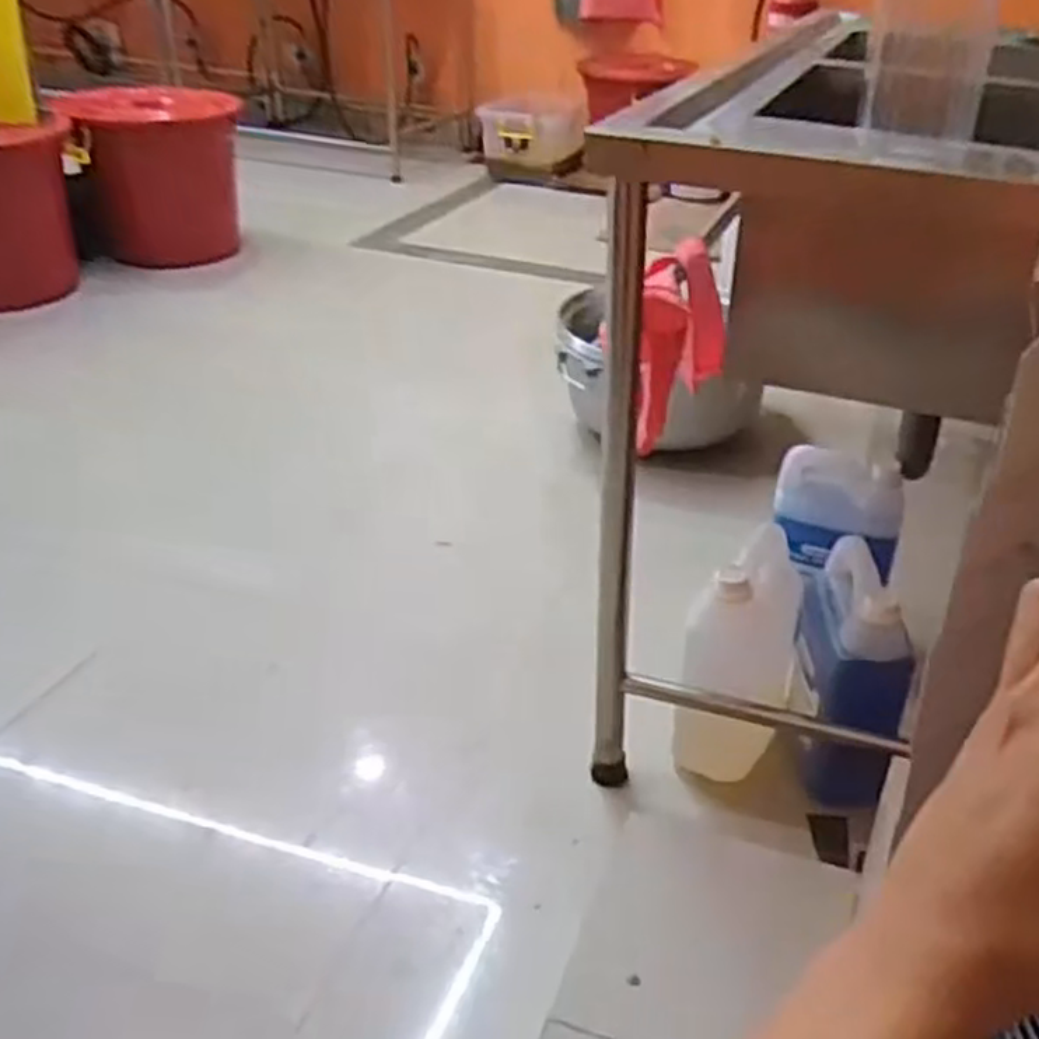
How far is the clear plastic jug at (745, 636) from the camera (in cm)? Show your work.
Endpoints: (766, 521), (732, 782)
Physical size ≈ 33.7 cm
Apparent size = √((766 − 732)² + (782 − 521)²) = 263 px
Focal length ≈ 970 px
Distance from the camera = focal length × physical size / apparent size = 970 × 33.7 / 263 = 124.3 cm
